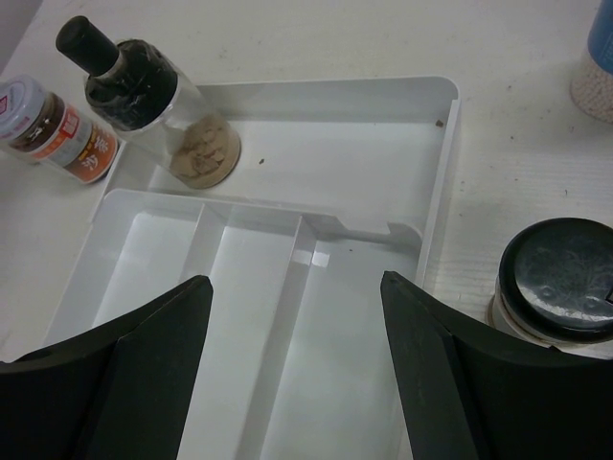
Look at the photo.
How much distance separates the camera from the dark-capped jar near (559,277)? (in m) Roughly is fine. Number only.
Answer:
0.12
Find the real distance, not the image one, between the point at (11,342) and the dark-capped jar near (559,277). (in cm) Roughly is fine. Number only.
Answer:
43
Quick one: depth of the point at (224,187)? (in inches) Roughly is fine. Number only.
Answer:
13
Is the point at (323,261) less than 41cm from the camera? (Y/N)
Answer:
Y
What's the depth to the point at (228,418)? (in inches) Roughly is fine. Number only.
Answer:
10
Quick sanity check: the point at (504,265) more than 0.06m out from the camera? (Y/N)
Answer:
Y
